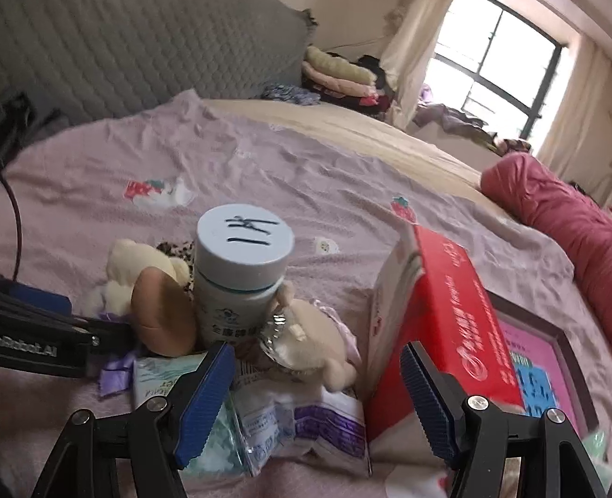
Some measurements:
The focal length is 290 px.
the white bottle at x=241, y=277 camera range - 12.3cm.
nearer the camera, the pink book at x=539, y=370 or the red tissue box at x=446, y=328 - The red tissue box.
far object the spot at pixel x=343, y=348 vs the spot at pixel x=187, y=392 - The spot at pixel x=343, y=348.
